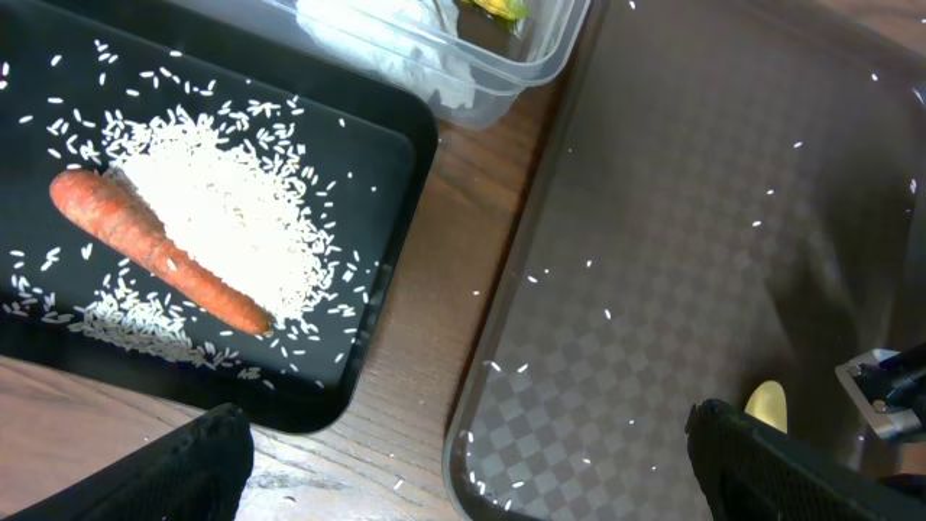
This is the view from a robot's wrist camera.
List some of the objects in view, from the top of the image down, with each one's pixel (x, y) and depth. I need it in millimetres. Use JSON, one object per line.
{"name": "white paper towel", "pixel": [358, 34], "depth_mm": 230}
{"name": "black baking tray", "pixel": [142, 60], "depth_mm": 267}
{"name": "clear plastic container", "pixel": [472, 78], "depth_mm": 226}
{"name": "black baking tray", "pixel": [722, 198], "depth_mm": 321}
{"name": "orange carrot", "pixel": [96, 204], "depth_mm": 236}
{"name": "white rice pile", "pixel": [238, 212], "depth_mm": 268}

